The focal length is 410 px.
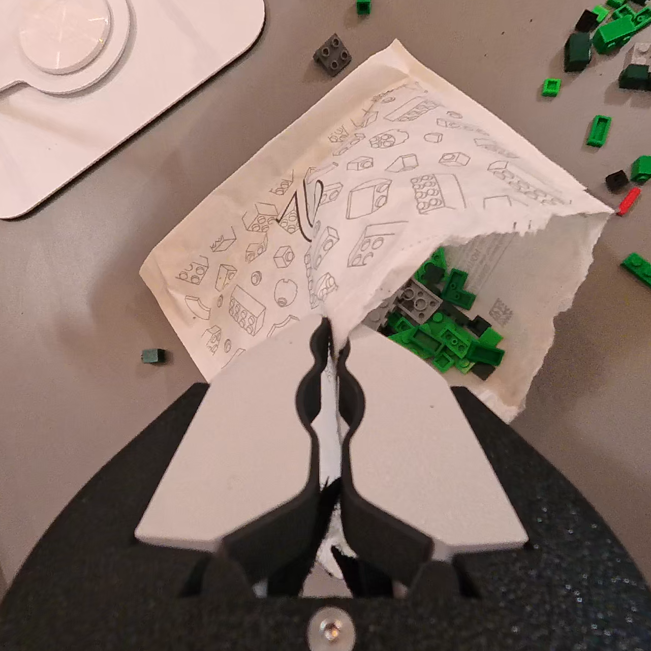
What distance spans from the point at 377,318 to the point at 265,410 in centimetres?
12.1

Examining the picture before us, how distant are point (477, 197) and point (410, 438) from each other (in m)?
0.089

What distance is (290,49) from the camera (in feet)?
0.862

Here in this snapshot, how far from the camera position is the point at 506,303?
18.7cm

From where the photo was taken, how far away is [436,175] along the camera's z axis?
146 millimetres

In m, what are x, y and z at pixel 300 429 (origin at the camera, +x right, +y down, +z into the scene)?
(-0.005, 0.022, 0.082)

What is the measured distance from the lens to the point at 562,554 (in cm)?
6.0

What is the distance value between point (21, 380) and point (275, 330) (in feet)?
0.551

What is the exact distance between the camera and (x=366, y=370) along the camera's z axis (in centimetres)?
10.0

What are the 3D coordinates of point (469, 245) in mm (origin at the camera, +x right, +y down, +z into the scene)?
(67, -36, 193)

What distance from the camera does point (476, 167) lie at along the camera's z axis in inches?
5.77

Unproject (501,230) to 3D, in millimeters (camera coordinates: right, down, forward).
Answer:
(53, -28, 124)

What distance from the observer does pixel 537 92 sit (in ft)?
0.778

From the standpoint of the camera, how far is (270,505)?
6.7 centimetres

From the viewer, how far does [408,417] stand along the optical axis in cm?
8.6
